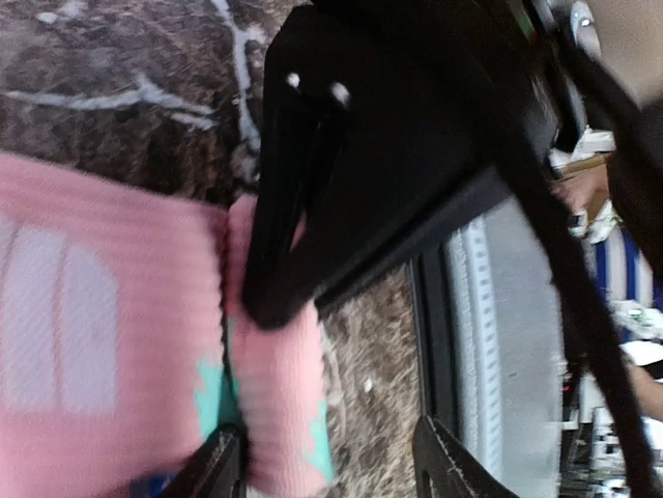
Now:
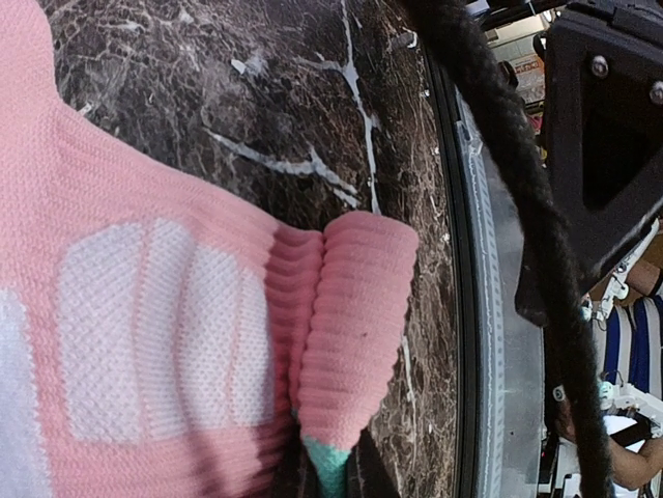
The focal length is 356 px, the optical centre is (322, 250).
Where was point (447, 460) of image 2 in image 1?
[406, 419]
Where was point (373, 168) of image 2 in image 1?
[245, 83]
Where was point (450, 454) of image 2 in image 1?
[411, 412]
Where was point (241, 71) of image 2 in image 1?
[51, 21]
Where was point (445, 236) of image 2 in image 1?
hidden
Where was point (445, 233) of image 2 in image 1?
hidden
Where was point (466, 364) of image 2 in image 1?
[429, 302]
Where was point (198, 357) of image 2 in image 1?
out of view
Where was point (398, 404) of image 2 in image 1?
hidden
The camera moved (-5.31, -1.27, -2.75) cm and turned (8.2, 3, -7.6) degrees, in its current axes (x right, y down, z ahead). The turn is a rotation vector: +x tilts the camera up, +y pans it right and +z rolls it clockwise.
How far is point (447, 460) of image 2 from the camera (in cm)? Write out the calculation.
Match in image 1: (406, 419)
Lens distortion: too large to triangulate
Estimated depth ≈ 17.7 cm
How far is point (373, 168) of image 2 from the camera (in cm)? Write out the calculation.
Match in image 1: (245, 83)
Lens distortion: too large to triangulate
Estimated depth ≈ 16.1 cm
